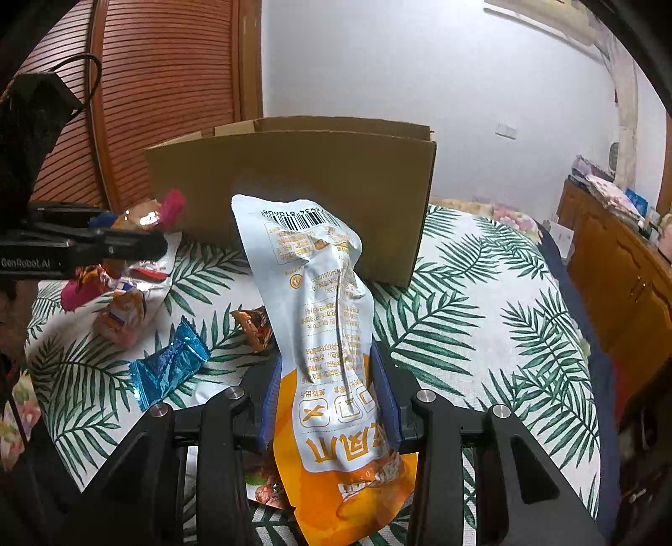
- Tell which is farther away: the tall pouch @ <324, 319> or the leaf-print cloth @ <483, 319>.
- The leaf-print cloth.
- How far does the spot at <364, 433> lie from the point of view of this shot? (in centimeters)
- 8 centimeters.
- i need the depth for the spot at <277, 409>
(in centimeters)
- 9 centimeters.
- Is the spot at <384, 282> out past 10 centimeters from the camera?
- Yes.
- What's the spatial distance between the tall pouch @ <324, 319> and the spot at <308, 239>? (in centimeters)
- 4 centimeters.
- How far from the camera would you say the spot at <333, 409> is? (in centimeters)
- 8 centimeters.
